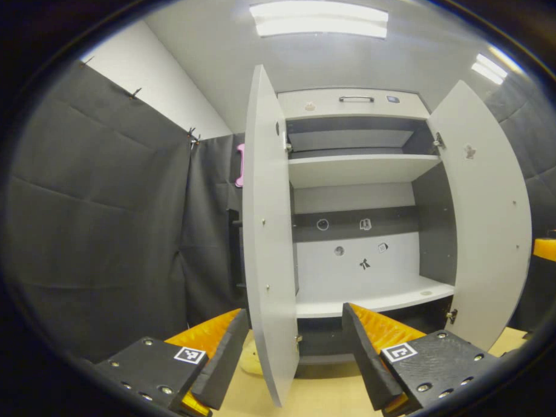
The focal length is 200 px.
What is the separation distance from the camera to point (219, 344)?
88 millimetres

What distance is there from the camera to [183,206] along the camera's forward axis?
1.01 metres

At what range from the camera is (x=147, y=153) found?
82.1 centimetres

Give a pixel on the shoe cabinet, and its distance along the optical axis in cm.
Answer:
(366, 167), 51.5 cm

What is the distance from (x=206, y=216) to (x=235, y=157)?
41.5 centimetres

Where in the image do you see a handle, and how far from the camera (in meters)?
(356, 100), 0.458 meters

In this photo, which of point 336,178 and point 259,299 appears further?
point 336,178

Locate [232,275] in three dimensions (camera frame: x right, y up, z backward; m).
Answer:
(-0.242, -0.390, -0.925)

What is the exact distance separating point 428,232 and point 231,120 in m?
2.75

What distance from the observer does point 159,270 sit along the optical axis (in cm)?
78.5

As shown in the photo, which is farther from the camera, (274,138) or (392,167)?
(392,167)

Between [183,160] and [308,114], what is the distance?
35.87 inches

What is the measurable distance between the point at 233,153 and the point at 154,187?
49.7 cm

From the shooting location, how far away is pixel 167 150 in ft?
3.22

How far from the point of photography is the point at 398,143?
0.62 m

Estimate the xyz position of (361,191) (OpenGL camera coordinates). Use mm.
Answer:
(309, 73, -669)

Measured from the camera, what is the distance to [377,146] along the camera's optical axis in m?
0.67

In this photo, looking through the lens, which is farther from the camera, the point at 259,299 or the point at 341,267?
the point at 341,267

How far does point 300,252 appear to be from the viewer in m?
0.68
